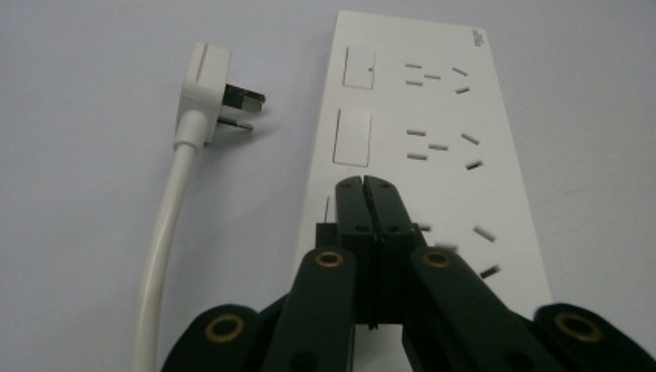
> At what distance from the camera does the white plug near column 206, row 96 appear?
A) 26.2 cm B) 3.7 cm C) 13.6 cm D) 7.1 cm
C) 13.6 cm
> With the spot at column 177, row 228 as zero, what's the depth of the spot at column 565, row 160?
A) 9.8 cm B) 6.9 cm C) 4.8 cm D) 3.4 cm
D) 3.4 cm
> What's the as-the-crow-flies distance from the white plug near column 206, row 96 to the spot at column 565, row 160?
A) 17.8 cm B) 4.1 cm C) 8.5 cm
A) 17.8 cm
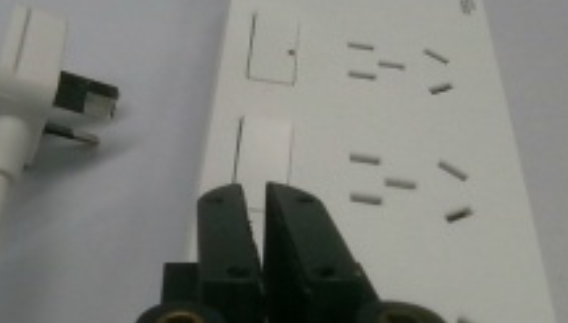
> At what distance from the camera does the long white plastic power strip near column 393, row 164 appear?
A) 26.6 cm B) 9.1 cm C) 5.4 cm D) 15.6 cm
D) 15.6 cm
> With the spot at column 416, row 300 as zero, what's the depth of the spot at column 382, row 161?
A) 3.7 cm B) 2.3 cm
B) 2.3 cm
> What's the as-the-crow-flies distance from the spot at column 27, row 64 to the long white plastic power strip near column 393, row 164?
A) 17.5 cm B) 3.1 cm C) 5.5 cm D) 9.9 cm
D) 9.9 cm
